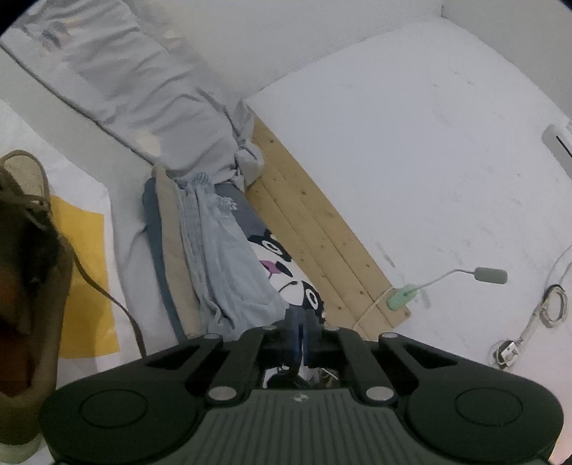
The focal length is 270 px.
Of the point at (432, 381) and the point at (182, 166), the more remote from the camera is the point at (182, 166).
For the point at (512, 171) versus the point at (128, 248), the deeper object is the point at (512, 171).
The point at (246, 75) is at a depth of 130.5 centimetres.
